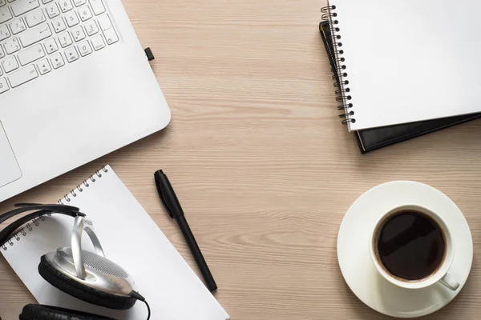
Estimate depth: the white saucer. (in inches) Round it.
34 inches.
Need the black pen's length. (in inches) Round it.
6 inches.
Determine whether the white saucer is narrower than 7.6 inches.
Yes.
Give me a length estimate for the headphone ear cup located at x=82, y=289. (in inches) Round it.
4 inches.
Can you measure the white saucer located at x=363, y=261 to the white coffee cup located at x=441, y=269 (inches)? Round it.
3 inches.
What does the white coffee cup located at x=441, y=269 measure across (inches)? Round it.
3 inches.
